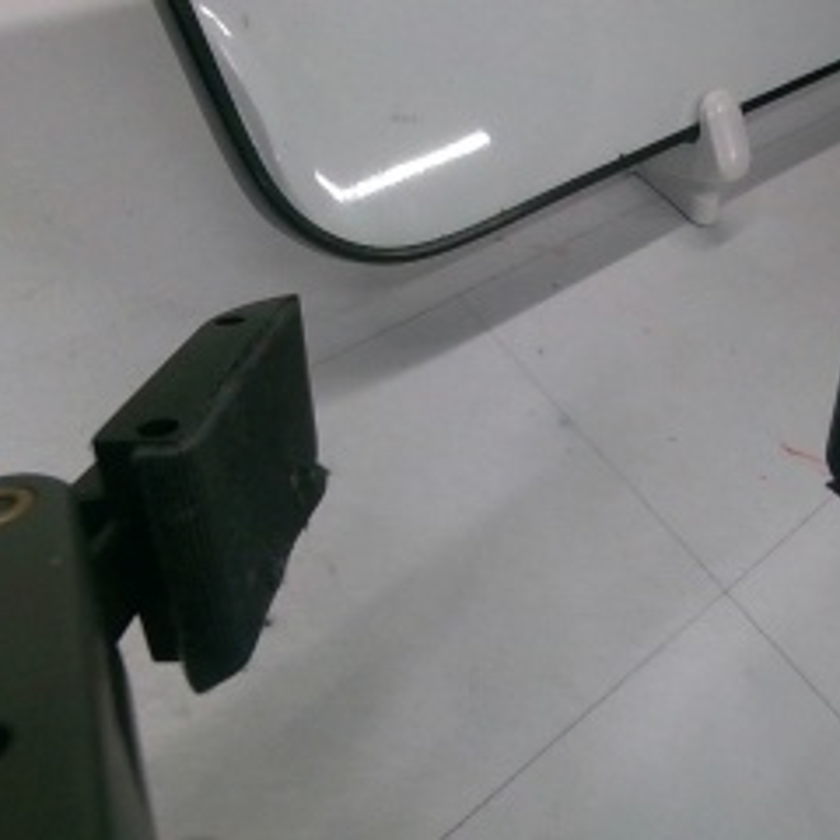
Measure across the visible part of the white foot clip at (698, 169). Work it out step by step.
Physical size ≈ 2.9 cm
Opposite edges: (669, 202), (744, 119)
Size in the image = √((744 − 669)² + (202 − 119)²) = 112 px
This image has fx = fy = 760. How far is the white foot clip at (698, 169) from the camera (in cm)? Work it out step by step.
Distance from the camera = focal length × physical size ÷ size in the image = 760 × 2.9 ÷ 112 = 19.7 cm
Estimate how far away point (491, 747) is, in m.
0.133
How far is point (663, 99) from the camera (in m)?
0.183
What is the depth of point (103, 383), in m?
0.158
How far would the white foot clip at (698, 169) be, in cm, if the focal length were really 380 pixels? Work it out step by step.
Distance from the camera = focal length × physical size ÷ size in the image = 380 × 2.9 ÷ 112 = 9.8 cm
